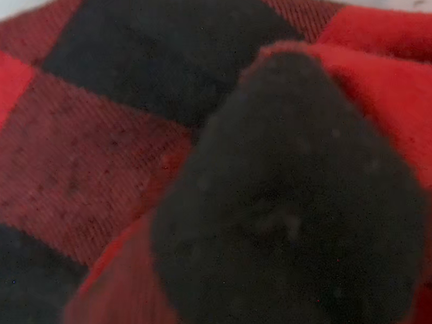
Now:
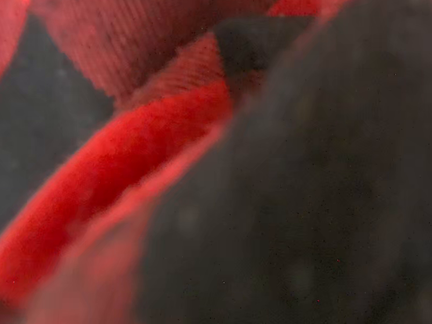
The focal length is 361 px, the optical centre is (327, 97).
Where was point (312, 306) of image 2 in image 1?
moved
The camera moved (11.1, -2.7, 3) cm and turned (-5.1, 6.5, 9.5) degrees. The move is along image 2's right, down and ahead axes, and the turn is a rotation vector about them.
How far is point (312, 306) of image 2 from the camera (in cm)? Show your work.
Same point in image 1: it moved, so can't triangulate
Depth ~ 5.3 cm
